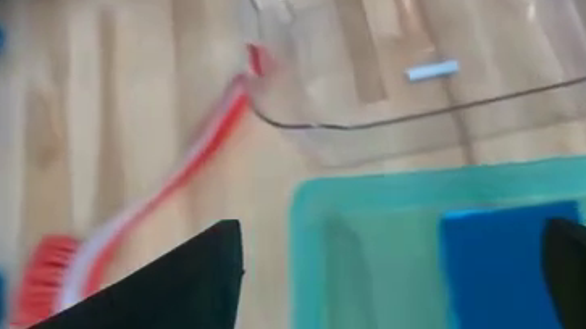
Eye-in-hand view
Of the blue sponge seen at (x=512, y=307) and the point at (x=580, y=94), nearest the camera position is the blue sponge seen at (x=512, y=307).
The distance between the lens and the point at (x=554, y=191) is 337 millimetres.
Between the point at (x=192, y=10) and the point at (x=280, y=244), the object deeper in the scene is the point at (x=192, y=10).
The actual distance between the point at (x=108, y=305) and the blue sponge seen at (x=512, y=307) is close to 190 millimetres.
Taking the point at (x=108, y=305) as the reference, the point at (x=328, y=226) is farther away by 310 millimetres.
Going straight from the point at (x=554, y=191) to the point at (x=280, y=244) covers 196 millimetres.
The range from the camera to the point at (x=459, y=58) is 399 millimetres.
